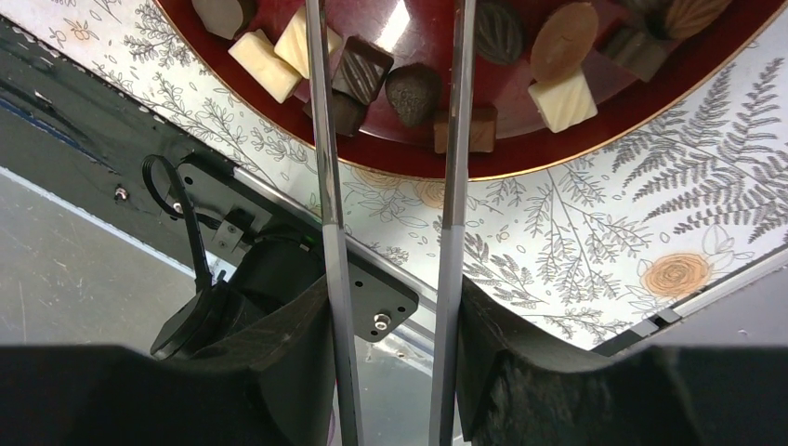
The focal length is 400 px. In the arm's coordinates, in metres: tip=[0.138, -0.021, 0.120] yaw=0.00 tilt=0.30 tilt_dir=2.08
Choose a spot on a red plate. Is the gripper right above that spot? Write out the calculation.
Red plate: pixel (406, 25)
Spot straight below the gripper: (423, 161)
Offset right in the image ≈ -0.012 m
Offset up in the image ≈ 0.067 m
Image right, in the arm's axes = (cos(yaw), sin(yaw)) = (cos(0.00), sin(0.00)) = (1.000, 0.000)
Image up, in the arm's axes = (-sin(yaw), cos(yaw)) = (0.000, 1.000)
Move = offset right × image right + offset up × image up = -0.012 × (1.000, 0.000) + 0.067 × (0.000, 1.000) = (-0.012, 0.067) m
Goal = tip + move = (0.138, -0.021) + (-0.012, 0.067) = (0.126, 0.046) m
Length of the move = √((-0.012)² + 0.067²) = 0.068 m
Lined up (within 0.02 m)? 0.068 ≥ 0.02, so no
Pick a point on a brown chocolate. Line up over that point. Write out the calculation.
Brown chocolate: pixel (567, 32)
Spot straight below the gripper: (423, 161)
Offset right in the image ≈ 0.064 m
Offset up in the image ≈ 0.068 m
Image right, in the arm's axes = (cos(yaw), sin(yaw)) = (cos(0.00), sin(0.00)) = (1.000, 0.000)
Image up, in the arm's axes = (-sin(yaw), cos(yaw)) = (0.000, 1.000)
Move = offset right × image right + offset up × image up = 0.064 × (1.000, 0.000) + 0.068 × (0.000, 1.000) = (0.064, 0.068) m
Goal = tip + move = (0.138, -0.021) + (0.064, 0.068) = (0.202, 0.047) m
Length of the move = √(0.064² + 0.068²) = 0.093 m
Lined up before the move (within 0.02 m)? 0.093 ≥ 0.02, so no
